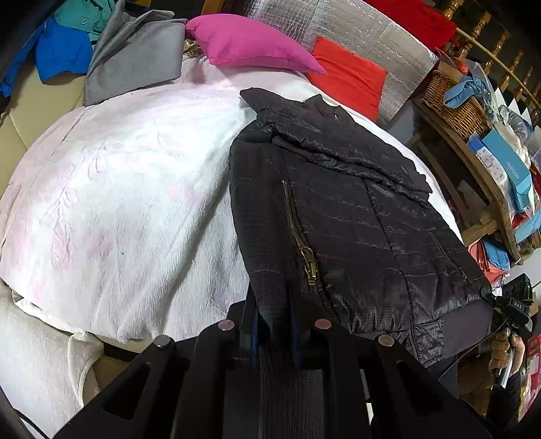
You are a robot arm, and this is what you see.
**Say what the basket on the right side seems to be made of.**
Woven wicker

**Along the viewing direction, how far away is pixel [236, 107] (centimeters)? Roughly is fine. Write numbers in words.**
Thirty-eight centimetres

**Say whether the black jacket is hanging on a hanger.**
No, it is laid out on a bed-like surface with a white cover.

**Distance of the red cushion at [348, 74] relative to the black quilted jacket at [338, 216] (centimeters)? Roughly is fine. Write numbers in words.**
Eighty-nine centimetres

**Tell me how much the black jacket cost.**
Can't tell from the photo

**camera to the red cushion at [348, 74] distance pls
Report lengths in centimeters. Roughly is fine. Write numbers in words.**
Seventy centimetres

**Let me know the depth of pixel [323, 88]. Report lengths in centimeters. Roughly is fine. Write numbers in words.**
Seventy centimetres

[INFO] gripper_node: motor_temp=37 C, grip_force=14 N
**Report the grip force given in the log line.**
14 N

